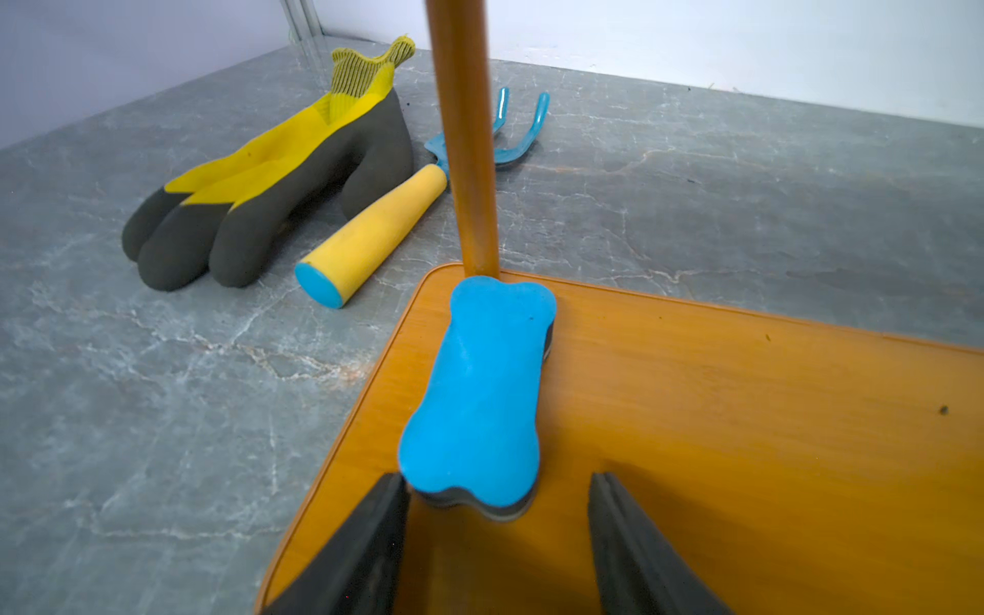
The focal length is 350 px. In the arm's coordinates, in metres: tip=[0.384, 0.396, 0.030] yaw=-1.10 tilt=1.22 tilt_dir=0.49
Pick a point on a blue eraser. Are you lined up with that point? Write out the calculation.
Blue eraser: at (469, 443)
Spot straight below the gripper: (496, 495)
Gap right in the image ≈ -0.007 m
Gap up in the image ≈ 0.007 m
Image right, in the arm's axes = (cos(yaw), sin(yaw)) = (cos(-1.10), sin(-1.10)) = (0.454, -0.891)
Image up, in the arm's axes = (-sin(yaw), cos(yaw)) = (0.891, 0.454)
Move = gap right * image right + gap up * image up = -0.007 * (0.454, -0.891) + 0.007 * (0.891, 0.454) = (0.003, 0.009) m
New position = tip + move = (0.384, 0.396) + (0.003, 0.009) = (0.387, 0.405) m
Distance to move = sqrt(0.003^2 + 0.009^2) = 0.009 m
Lined up (within 0.02 m)? 0.009 < 0.02, so yes
